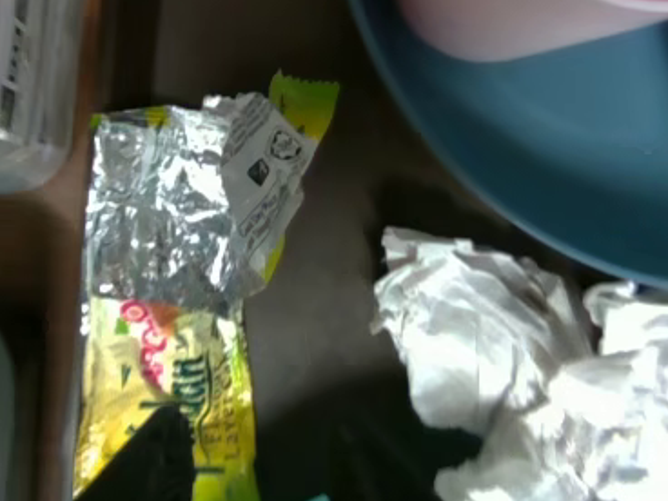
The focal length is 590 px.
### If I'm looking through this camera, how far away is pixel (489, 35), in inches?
5.9 inches.

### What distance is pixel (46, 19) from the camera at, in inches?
5.4 inches.

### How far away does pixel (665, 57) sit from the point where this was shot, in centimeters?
19.7 centimeters.

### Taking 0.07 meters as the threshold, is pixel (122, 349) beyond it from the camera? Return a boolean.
True

